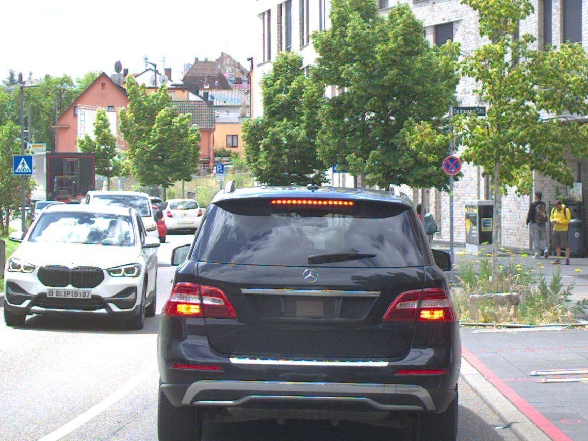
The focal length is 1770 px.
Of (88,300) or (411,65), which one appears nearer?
(88,300)

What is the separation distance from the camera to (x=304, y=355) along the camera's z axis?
10.3 metres

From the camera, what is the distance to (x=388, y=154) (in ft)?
127

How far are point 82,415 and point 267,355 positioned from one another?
11.2 feet

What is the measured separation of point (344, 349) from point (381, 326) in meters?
0.26

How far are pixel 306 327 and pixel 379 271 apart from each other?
54cm

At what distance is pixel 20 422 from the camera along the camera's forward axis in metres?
12.9

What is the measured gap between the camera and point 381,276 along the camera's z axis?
10.3 metres

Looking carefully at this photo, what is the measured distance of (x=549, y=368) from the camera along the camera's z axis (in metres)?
17.3

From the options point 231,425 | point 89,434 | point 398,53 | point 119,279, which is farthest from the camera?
point 398,53

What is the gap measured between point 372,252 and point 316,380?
937 mm

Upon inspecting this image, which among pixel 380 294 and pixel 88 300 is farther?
pixel 88 300

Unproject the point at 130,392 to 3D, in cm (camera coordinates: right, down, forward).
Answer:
(-140, 147, 1515)

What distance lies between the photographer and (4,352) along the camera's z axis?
18.9 meters

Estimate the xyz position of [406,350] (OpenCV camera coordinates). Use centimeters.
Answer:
(66, 75, 1031)

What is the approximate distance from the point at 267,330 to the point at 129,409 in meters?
3.90

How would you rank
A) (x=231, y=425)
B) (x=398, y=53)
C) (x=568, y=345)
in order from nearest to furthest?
(x=231, y=425), (x=568, y=345), (x=398, y=53)

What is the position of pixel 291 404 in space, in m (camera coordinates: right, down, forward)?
(-0.02, 1.06, 10.18)

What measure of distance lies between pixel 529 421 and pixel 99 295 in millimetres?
10328

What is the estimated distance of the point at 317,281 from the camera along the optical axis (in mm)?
10371

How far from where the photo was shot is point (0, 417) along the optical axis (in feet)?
44.0

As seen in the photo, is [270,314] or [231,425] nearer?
[270,314]

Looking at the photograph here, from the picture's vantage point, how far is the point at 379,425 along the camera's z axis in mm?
10547
